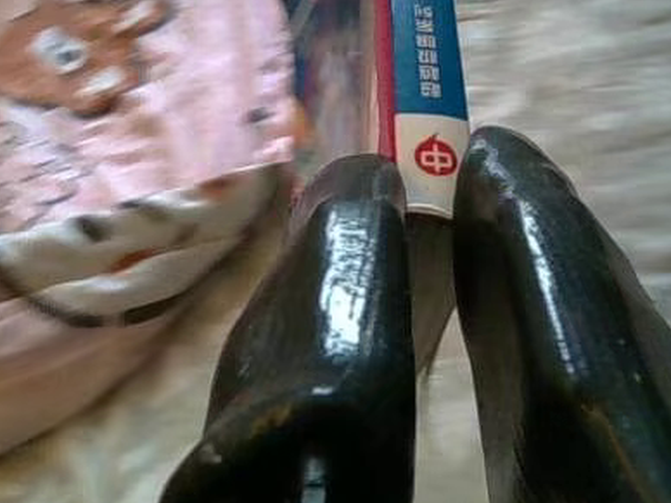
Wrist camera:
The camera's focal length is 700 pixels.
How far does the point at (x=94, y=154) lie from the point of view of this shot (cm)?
59.1 cm
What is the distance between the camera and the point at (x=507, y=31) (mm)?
585 mm
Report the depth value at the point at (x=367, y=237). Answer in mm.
68 mm
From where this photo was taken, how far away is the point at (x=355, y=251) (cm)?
6.6 cm
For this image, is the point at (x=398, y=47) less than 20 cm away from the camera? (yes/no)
yes
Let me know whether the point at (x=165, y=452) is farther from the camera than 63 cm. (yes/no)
no
